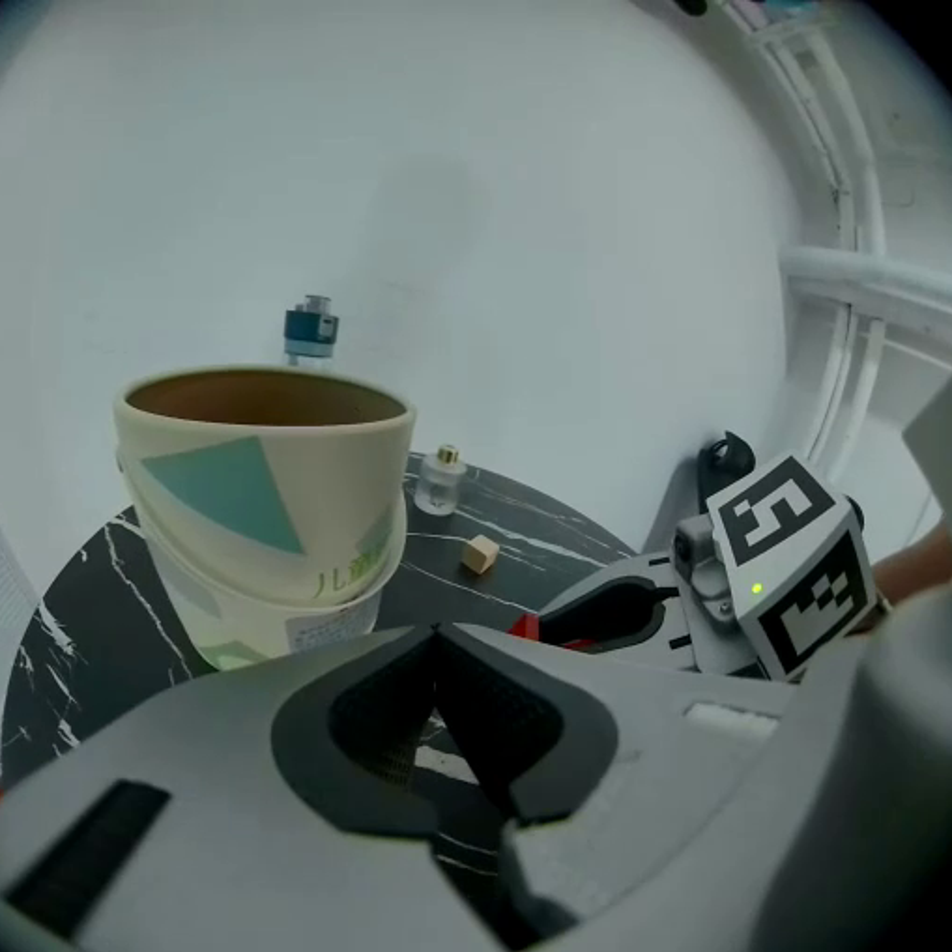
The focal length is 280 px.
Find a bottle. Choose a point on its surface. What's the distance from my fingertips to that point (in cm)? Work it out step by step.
Where the fingertips would meet: at (455, 609), depth ≈ 11.0 cm
Bottle: at (434, 494), depth ≈ 40.4 cm
Forward = object depth − fingertip depth = 40.4 − 11.0 = 29.4 cm
Right of the fingertips ≈ -1.0 cm
Down from the fingertips ≈ -3.2 cm
Distance = √(forward² + right² + down²) = √(29.4² + (-1.0)² + (-3.2)²) = 29.6 cm
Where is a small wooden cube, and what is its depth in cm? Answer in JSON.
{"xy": [481, 550], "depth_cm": 31.5}
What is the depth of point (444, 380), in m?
0.66
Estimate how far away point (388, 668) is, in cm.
7.3
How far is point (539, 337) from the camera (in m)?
0.65
